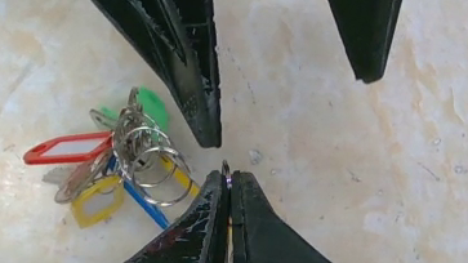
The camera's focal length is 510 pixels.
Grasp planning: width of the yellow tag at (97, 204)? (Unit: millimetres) Just about 18mm.
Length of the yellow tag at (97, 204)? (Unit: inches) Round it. Somewhere around 1in.
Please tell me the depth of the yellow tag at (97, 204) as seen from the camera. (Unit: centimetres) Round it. Roughly 27cm.
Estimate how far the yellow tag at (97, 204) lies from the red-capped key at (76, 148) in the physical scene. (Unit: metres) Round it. 0.03m or so.
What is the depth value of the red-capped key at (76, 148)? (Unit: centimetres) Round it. 26cm or so.
